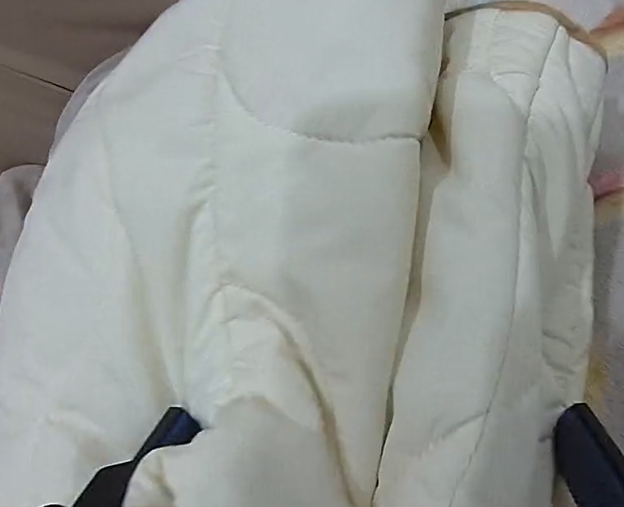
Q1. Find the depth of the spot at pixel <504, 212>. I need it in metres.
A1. 0.093

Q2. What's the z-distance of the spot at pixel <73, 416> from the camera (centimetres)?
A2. 11.1

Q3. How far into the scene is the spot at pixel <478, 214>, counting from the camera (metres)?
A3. 0.095

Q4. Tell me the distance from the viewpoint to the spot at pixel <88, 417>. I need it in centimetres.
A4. 10.9

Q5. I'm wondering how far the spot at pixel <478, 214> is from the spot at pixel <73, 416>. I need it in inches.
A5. 4.1

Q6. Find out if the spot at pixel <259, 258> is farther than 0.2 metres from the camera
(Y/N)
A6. N

